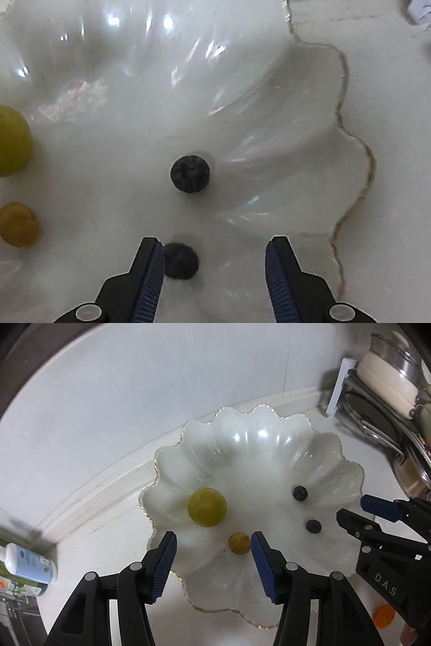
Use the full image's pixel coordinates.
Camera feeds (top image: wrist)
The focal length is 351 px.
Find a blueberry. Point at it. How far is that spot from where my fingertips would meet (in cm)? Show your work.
Where the fingertips would meet: at (217, 248), depth ≈ 12.9 cm
Blueberry: at (181, 261), depth ≈ 17.8 cm
Forward = object depth - fingertip depth = 17.8 - 12.9 = 4.9 cm
Right of the fingertips ≈ -1.9 cm
Down from the fingertips ≈ 2.0 cm
Total distance = √(forward² + right² + down²) = √(4.9² + (-1.9)² + 2.0²) = 5.6 cm
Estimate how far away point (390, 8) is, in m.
0.295
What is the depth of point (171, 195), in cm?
20.4
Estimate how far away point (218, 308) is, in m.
0.158
